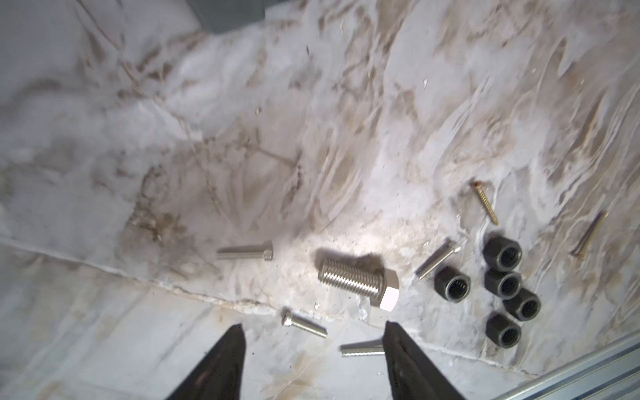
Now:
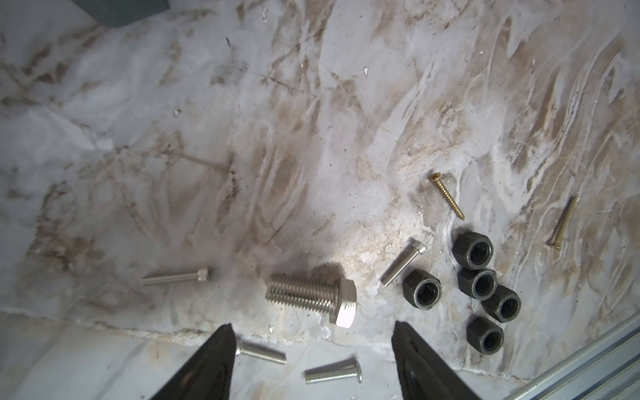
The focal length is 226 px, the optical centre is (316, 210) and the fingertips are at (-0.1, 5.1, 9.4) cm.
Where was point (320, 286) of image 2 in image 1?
[365, 273]
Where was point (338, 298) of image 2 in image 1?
[383, 284]
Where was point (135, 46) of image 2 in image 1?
[229, 50]
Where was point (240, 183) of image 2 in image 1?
[304, 177]
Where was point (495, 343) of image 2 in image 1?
[512, 338]
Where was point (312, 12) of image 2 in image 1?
[383, 26]
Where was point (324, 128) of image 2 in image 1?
[382, 133]
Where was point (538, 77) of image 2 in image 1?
[584, 97]
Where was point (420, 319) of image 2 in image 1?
[446, 311]
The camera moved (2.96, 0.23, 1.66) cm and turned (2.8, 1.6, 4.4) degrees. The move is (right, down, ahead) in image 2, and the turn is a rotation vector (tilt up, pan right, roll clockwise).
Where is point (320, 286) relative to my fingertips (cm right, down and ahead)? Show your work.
Match in image 1: (365, 273)
Lens distortion: small
Without the rotation = (365, 273) rotated by (-2.8, -1.6, -4.4) degrees = (364, 281)
Disparity in x = 364 - 320 = 44 px
Pixels from centre = 364 - 316 = 48 px
Depth = (focal length * move right - pixels from centre * move ahead) / disparity = (226 * 2.96 - 48 * 1.66) / 44 = (668.96 - 79.68) / 44 = 589.28 / 44 = 13.4 cm
Right of the camera ~ 0.3 cm
Down from the camera ~ 4.2 cm
From the fingertips = (right, down, depth) - fingertips = (0.3, 4.2, 13.4) - (-0.1, 5.1, 9.4) = (0.4, -0.9, 4.0) cm
If I closed now, would that point be between the fingertips? no
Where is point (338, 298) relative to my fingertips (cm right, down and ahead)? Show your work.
Match in image 1: (383, 284)
Lens distortion: small
Without the rotation = (383, 284) rotated by (-2.8, -1.6, -4.4) degrees = (383, 291)
Disparity in x = 383 - 338 = 45 px
Pixels from centre = 383 - 316 = 67 px
Depth = (focal length * move right - pixels from centre * move ahead) / disparity = (226 * 2.96 - 67 * 1.66) / 45 = (668.96 - 111.22) / 45 = 557.74 / 45 = 12.4 cm
Right of the camera ~ 1.2 cm
Down from the camera ~ 4.5 cm
From the fingertips = (right, down, depth) - fingertips = (1.2, 4.5, 12.4) - (-0.1, 5.1, 9.4) = (1.3, -0.6, 3.0) cm
If I closed now, would that point be between the fingertips? no
